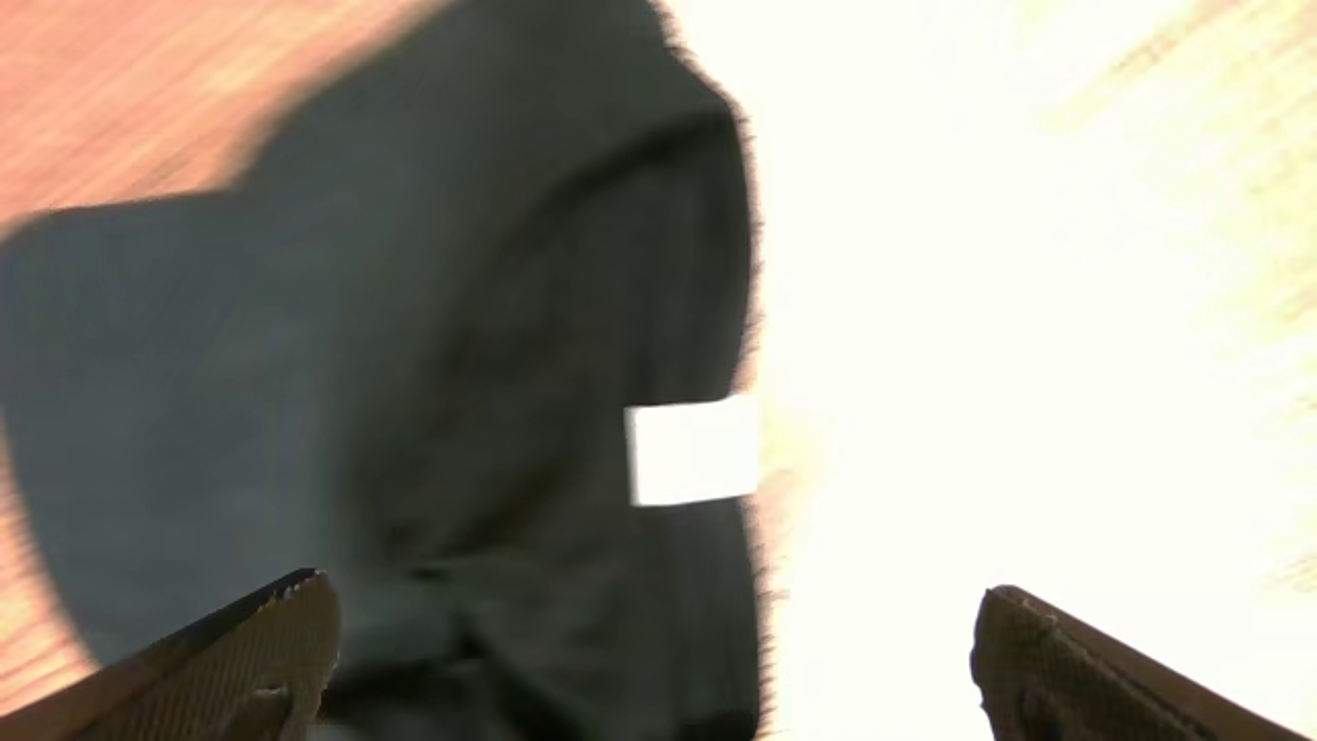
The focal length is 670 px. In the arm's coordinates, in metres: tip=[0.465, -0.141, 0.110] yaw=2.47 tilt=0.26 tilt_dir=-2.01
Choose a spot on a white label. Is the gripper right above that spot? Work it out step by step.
White label: at (690, 453)
Going straight down, the gripper lands at: (680, 409)
Gap right in the image ≈ 0.003 m
Gap up in the image ≈ -0.015 m
Image right, in the arm's axes = (cos(yaw), sin(yaw)) = (cos(2.47), sin(2.47)) = (-0.783, 0.622)
Image up, in the arm's axes = (-sin(yaw), cos(yaw)) = (-0.622, -0.783)
Move = gap right × image right + gap up × image up = 0.003 × (-0.783, 0.622) + (-0.015) × (-0.622, -0.783) = (0.007, 0.014) m
Target = tip + move = (0.465, -0.141) + (0.007, 0.014) = (0.472, -0.127) m
Distance to move = √(0.007² + 0.014²) = 0.016 m
Lined up (within 0.02 m)? 0.016 < 0.02, so yes
